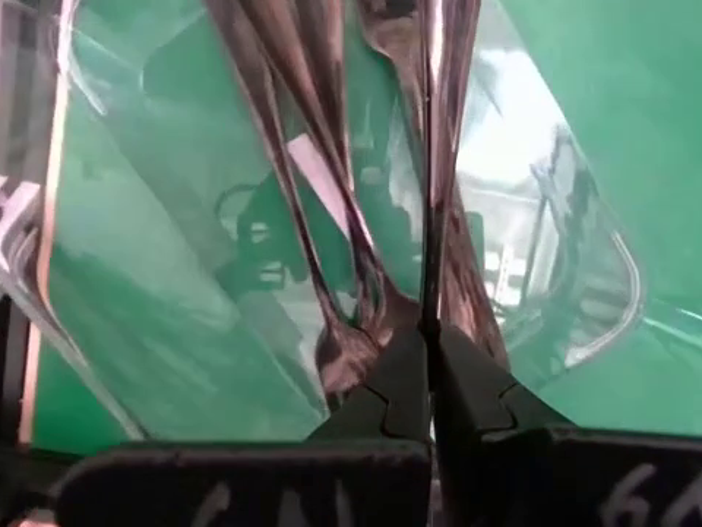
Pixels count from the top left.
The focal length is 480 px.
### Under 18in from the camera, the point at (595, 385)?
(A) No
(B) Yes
B

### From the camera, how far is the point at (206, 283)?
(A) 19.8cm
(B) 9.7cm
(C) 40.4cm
A

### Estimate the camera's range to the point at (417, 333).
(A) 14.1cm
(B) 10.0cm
B

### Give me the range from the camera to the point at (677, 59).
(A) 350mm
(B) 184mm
B

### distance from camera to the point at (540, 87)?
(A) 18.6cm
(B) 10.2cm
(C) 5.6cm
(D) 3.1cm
A

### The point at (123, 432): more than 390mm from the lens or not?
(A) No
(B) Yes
A

